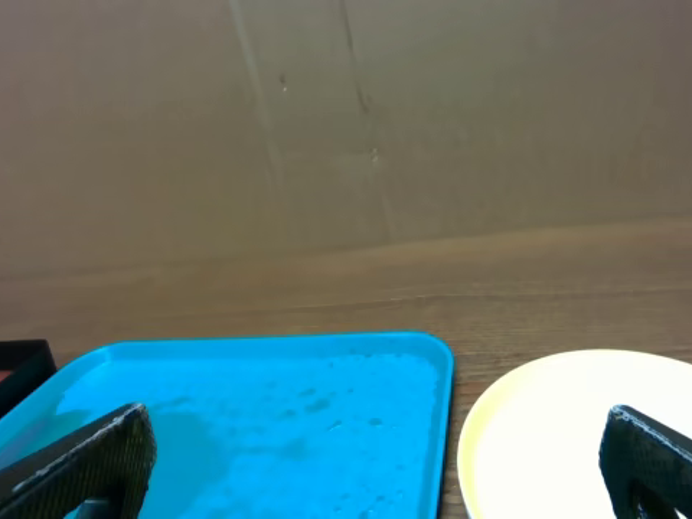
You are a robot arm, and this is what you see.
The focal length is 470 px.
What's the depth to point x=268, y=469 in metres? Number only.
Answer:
0.332
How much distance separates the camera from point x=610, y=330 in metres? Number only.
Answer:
0.378
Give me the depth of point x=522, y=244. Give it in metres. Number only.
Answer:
0.557
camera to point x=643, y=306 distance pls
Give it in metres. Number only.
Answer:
0.394
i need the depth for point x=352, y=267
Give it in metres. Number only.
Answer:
0.615
